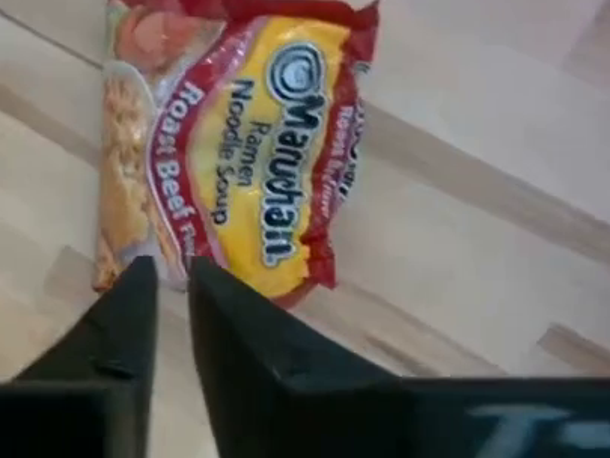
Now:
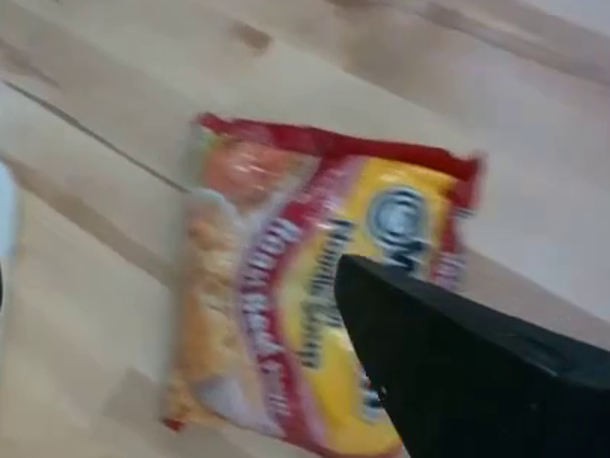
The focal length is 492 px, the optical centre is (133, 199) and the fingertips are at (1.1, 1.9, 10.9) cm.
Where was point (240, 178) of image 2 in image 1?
[151, 48]
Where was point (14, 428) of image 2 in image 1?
out of view
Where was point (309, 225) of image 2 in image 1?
[214, 88]
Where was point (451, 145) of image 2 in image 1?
out of view
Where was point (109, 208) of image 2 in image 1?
[34, 93]
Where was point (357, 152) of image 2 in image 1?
[261, 12]
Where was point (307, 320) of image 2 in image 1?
[217, 181]
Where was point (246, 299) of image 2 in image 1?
[160, 166]
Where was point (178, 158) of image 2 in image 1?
[97, 37]
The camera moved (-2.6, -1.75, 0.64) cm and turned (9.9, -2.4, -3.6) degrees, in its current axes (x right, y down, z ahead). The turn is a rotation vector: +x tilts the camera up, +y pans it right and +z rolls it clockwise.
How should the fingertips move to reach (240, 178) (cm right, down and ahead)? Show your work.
Match in image 1: (151, 48)
Lens distortion: small
Corrected for the turn = (151, 48) rotated by (-9.9, 2.4, 3.6) degrees = (177, 139)
Parallax in x = 177 - 240 = -63 px
Pixels from centre = 177 - 133 = 44 px
Depth = (focal length × move right - pixels from centre × move ahead) / parallax = (492 × (-2.6) - 44 × 0.64) / (-63) = (-1279.2 - 28.16) / (-63) = -1307.36 / (-63) = 20.8 cm
Right of the camera = (x - centre x) × depth / focal length = (240 - 133) × 20.8 / 492 = 4.5 cm
Down from the camera = (y - centre y) × depth / focal length = (178 - 199) × 20.8 / 492 = -0.9 cm
Offset = (right, down, depth) - fingertips = (4.5, -0.9, 20.8) - (1.1, 1.9, 10.9) = (3.4, -2.8, 9.9) cm
Would closing now pinch that exact spot? no
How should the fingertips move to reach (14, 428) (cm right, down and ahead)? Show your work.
Match in image 1: out of view, so can't triangulate
Depth by eye ≈ 26.2 cm
Right of the camera = (x - centre x) × depth / focal length = (14 - 133) × 26.2 / 492 = -6.3 cm
Down from the camera = (y - centre y) × depth / focal length = (428 - 199) × 26.2 / 492 = 12.2 cm
Offset = (right, down, depth) - fingertips = (-6.3, 12.2, 26.2) - (1.1, 1.9, 10.9) = (-7.4, 10.3, 15.3) cm
Would closing now pinch that exact spot? no
